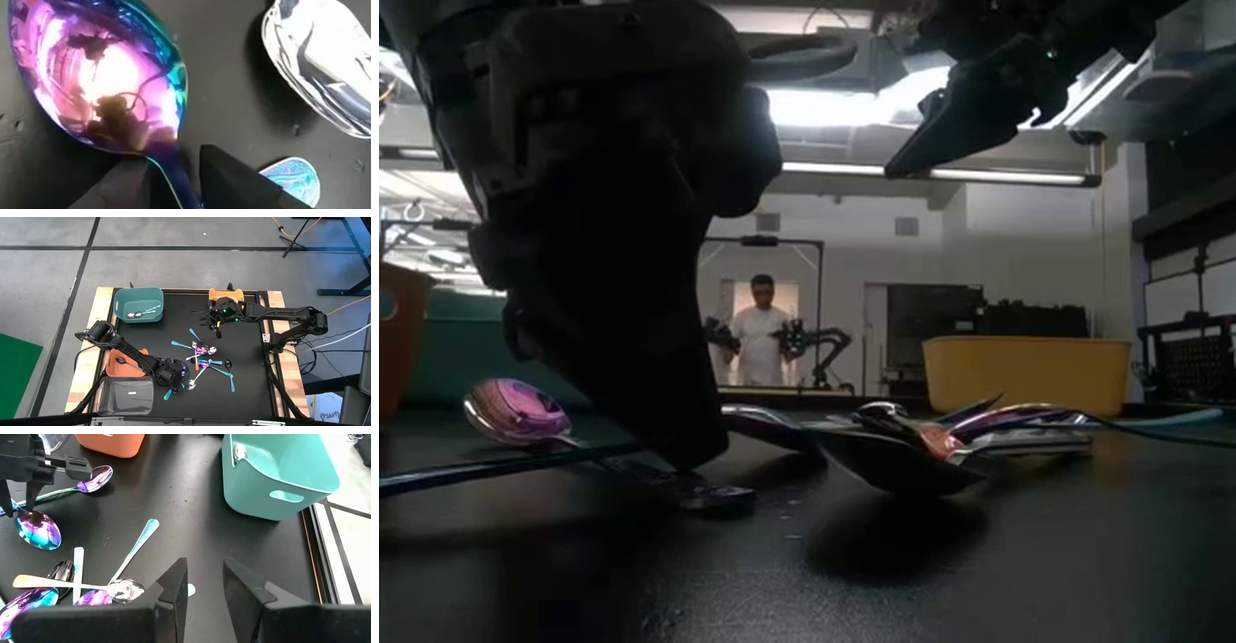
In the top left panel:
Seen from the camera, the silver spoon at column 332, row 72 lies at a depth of 4.7in.
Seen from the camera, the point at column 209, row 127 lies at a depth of 4.7in.
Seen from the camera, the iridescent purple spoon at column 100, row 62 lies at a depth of 3.3in.
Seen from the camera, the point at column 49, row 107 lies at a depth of 3.4in.
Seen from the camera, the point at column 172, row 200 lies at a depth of 4.4in.
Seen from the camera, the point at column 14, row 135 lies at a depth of 3.8in.
